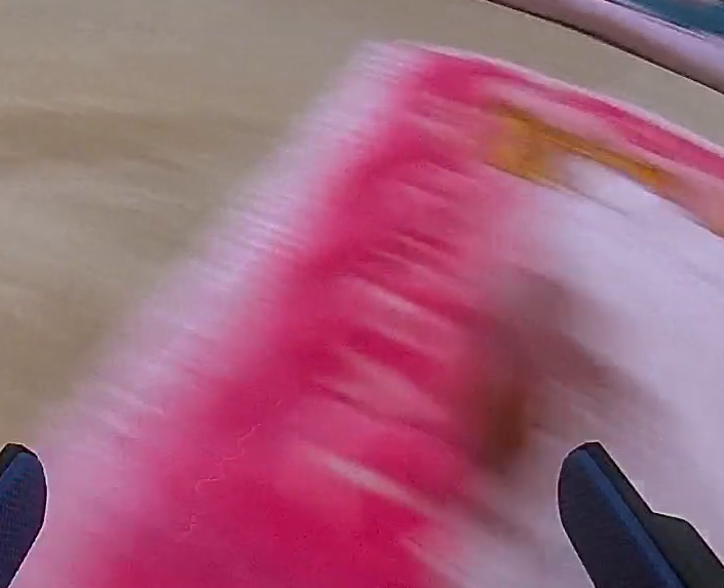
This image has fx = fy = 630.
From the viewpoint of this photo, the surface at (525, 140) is 56.6 cm away.
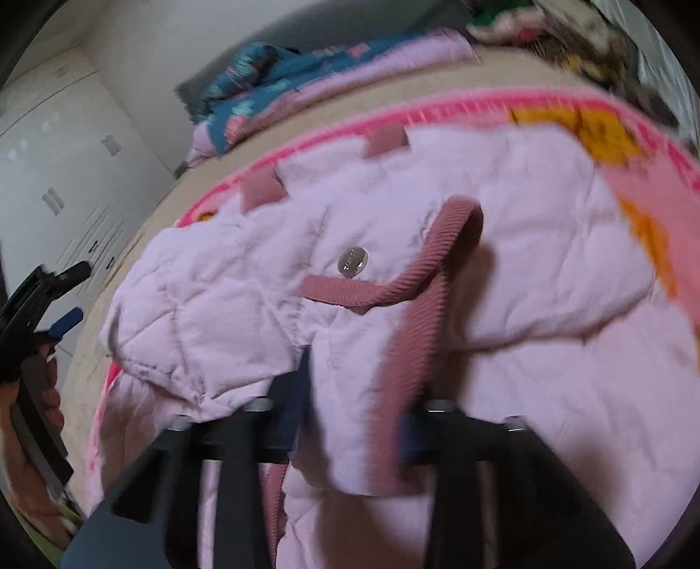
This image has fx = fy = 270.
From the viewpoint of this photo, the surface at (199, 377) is 15.4 cm away.
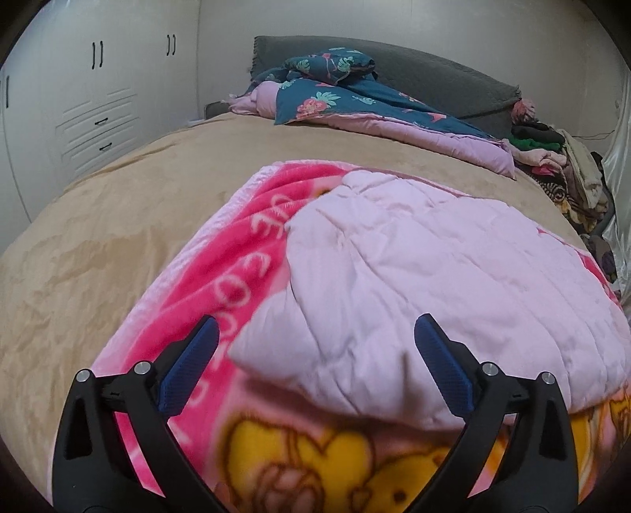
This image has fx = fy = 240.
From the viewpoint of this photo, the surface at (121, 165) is 60.4 cm away.
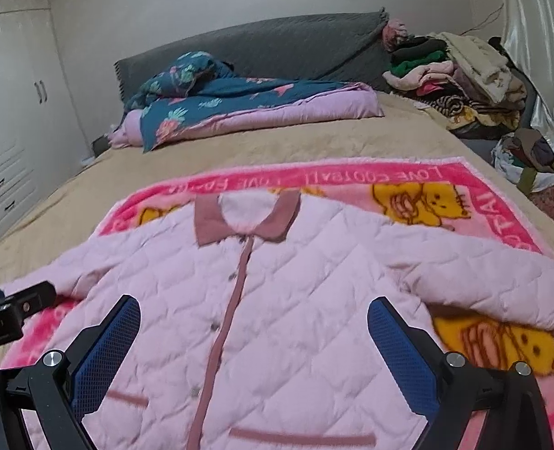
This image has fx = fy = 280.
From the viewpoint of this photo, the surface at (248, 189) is 72.5 cm away.
